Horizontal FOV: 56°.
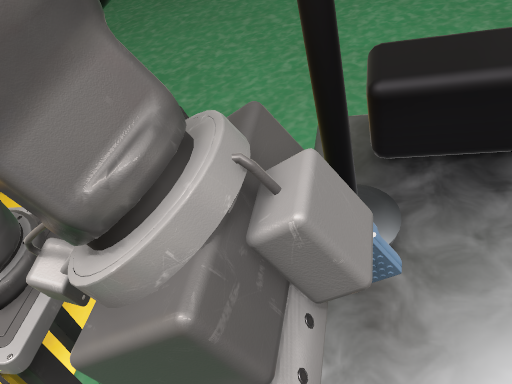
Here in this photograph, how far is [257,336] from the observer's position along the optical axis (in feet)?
0.42

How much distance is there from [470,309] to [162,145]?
16.70 inches

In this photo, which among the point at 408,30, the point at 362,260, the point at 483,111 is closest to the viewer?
the point at 362,260

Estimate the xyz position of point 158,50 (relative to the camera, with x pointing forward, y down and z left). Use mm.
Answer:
(3084, -898, 619)

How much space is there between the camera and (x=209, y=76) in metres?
2.67

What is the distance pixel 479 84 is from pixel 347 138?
0.18 meters

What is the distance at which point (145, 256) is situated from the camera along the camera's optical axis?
12.4 cm

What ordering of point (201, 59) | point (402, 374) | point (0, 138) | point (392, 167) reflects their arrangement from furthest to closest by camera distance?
point (201, 59) → point (392, 167) → point (402, 374) → point (0, 138)

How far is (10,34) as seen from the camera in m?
0.11

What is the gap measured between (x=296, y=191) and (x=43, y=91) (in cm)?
7.0

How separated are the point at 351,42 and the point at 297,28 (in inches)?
16.36

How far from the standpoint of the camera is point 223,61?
2.76 m

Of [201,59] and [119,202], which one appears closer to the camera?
[119,202]

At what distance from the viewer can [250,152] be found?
0.16m

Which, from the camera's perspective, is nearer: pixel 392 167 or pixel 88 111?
pixel 88 111

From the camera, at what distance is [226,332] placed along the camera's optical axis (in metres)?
0.12

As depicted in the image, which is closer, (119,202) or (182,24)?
(119,202)

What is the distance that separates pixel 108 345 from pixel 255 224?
0.05 meters

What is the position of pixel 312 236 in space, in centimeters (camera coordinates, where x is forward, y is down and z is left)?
(13.0, 1.2, -1.5)

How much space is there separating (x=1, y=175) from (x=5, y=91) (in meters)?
0.02

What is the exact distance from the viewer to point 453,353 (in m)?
0.44

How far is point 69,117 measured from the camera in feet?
0.40

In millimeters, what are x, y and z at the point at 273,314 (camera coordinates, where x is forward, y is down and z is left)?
(136, 34, -5)
